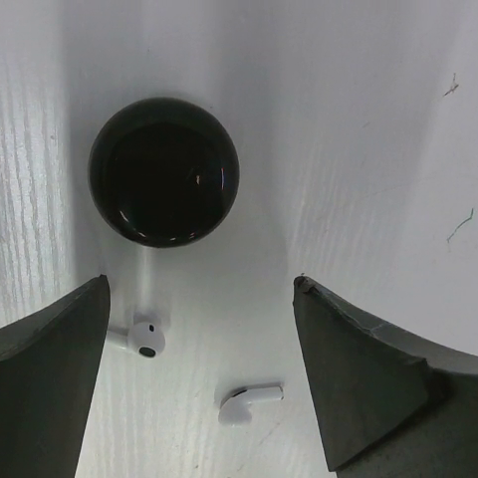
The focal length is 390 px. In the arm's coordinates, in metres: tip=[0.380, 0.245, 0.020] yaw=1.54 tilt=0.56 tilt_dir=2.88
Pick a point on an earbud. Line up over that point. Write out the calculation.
Earbud: pixel (236, 408)
Spot straight below the gripper: (198, 274)
Offset right in the picture ≈ 0.019 m
Offset up in the picture ≈ -0.072 m
Picture right, in the arm's axes = (cos(yaw), sin(yaw)) = (cos(1.54), sin(1.54)) = (0.031, 1.000)
Picture up, in the arm's axes = (-sin(yaw), cos(yaw)) = (-1.000, 0.031)
Move = offset right × picture right + offset up × picture up = 0.019 × (0.031, 1.000) + (-0.072) × (-1.000, 0.031) = (0.073, 0.017) m
Goal = tip + move = (0.380, 0.245) + (0.073, 0.017) = (0.453, 0.262) m
Length of the move = √(0.073² + 0.017²) = 0.075 m
Lined up before moving (within 0.02 m)? 0.075 ≥ 0.02, so no
